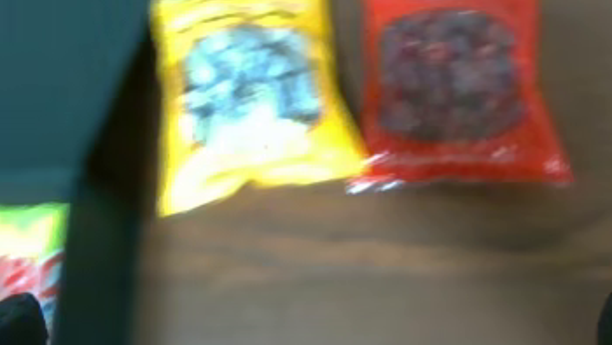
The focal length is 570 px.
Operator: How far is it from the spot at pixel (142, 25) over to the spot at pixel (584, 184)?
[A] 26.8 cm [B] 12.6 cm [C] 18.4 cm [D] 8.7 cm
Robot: A
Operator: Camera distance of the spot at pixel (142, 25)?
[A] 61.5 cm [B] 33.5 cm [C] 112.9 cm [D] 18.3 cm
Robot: B
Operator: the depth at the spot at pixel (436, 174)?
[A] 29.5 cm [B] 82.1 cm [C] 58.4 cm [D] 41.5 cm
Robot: A
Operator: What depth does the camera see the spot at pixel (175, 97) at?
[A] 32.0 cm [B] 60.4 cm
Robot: A
